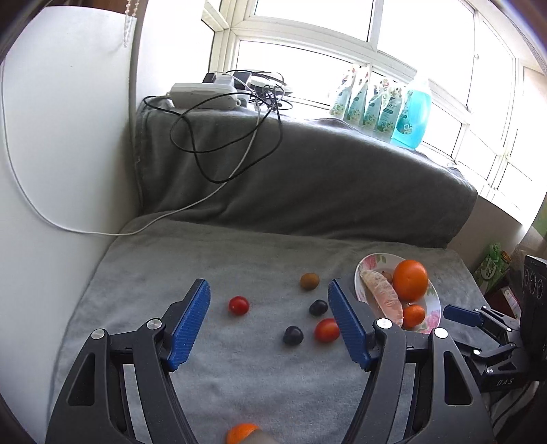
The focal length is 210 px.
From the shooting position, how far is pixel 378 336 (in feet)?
0.22

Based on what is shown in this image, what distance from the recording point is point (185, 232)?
1.125 feet

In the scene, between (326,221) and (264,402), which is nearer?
(264,402)

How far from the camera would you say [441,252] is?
417 mm

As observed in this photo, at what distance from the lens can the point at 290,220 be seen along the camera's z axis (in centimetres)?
41.1

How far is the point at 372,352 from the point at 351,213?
0.37 meters

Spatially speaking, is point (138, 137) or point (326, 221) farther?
point (326, 221)

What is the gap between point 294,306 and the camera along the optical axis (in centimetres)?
27.2

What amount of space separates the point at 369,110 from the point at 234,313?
76.9 centimetres

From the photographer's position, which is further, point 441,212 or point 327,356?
point 441,212

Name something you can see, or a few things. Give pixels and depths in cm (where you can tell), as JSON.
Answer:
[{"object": "plate", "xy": [431, 301], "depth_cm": 26.8}, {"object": "white wall", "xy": [51, 170]}, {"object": "power strip", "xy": [202, 95], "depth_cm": 30.1}, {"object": "loose fruits", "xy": [239, 304], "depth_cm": 24.7}]

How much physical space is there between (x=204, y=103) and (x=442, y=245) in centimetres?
69.1

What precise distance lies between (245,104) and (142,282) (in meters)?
0.34

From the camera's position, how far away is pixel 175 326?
71 mm

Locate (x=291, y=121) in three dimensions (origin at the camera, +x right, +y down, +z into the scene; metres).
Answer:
(0.036, -0.174, 0.314)

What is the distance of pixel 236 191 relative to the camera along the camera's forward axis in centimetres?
37.6

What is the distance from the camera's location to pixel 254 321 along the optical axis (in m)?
0.25

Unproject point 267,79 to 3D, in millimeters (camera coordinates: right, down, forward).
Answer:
(-4, -328, 383)
